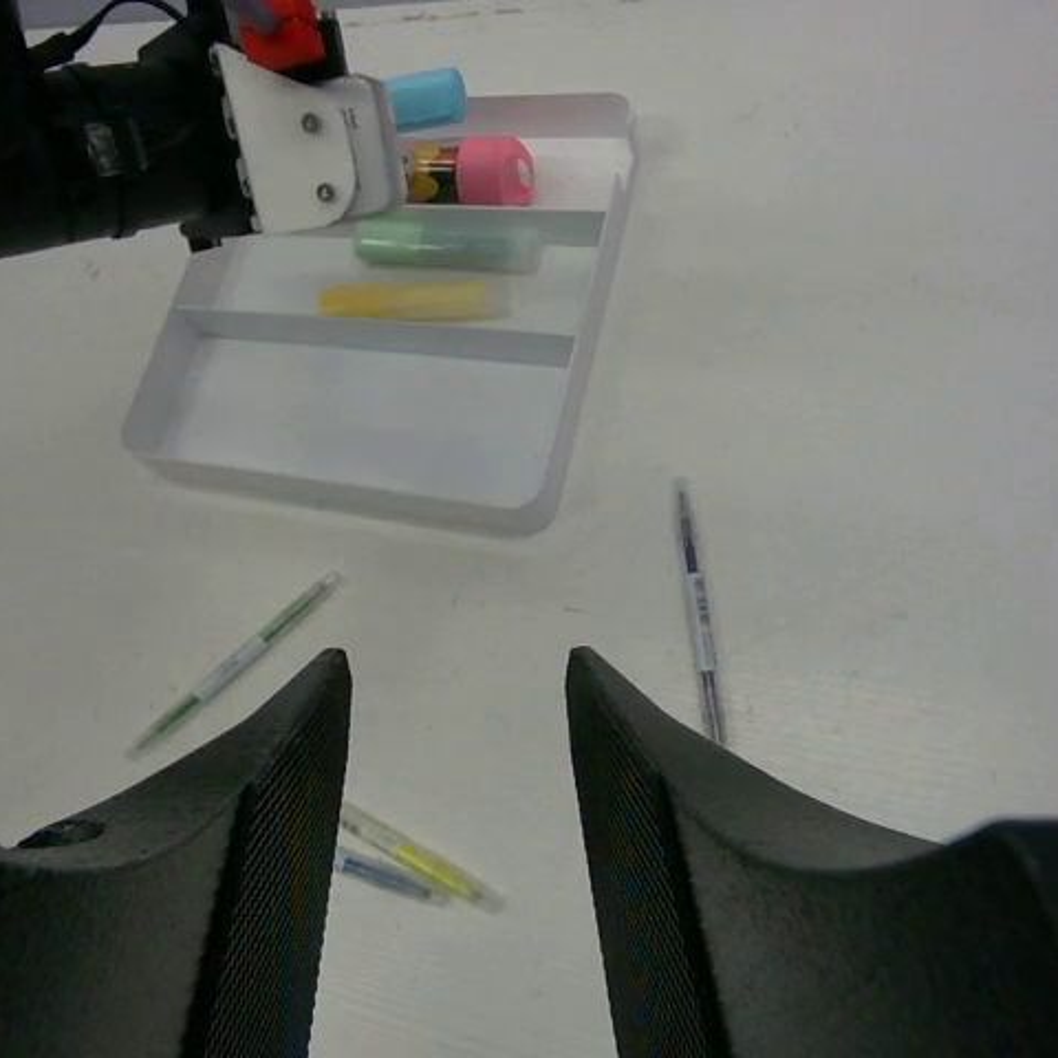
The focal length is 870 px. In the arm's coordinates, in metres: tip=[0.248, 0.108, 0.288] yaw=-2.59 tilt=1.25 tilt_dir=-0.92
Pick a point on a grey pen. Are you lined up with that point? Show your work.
Grey pen: pixel (697, 600)
Spot straight below the gripper: (640, 786)
Error right in the image ≈ 0.033 m
Error up in the image ≈ 0.086 m
Image right, in the arm's axes = (cos(yaw), sin(yaw)) = (cos(-2.59), sin(-2.59)) = (-0.852, -0.524)
Image up, in the arm's axes = (-sin(yaw), cos(yaw)) = (0.524, -0.852)
Move = error right × image right + error up × image up = 0.033 × (-0.852, -0.524) + 0.086 × (0.524, -0.852) = (0.017, -0.091) m
New position = tip + move = (0.248, 0.108) + (0.017, -0.091) = (0.265, 0.017) m
Distance to move = √(0.017² + (-0.091)²) = 0.093 m
Lined up (within 0.02 m)? 0.093 ≥ 0.02, so no
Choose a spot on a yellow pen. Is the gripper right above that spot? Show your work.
Yellow pen: pixel (369, 827)
Spot straight below the gripper: (640, 786)
Error right in the image ≈ -0.134 m
Error up in the image ≈ -0.016 m
Image right, in the arm's axes = (cos(yaw), sin(yaw)) = (cos(-2.59), sin(-2.59)) = (-0.852, -0.524)
Image up, in the arm's axes = (-sin(yaw), cos(yaw)) = (0.524, -0.852)
Move = error right × image right + error up × image up = -0.134 × (-0.852, -0.524) + (-0.016) × (0.524, -0.852) = (0.106, 0.084) m
New position = tip + move = (0.248, 0.108) + (0.106, 0.084) = (0.354, 0.192) m
Distance to move = √(0.106² + 0.084²) = 0.135 m
Lined up (within 0.02 m)? 0.135 ≥ 0.02, so no
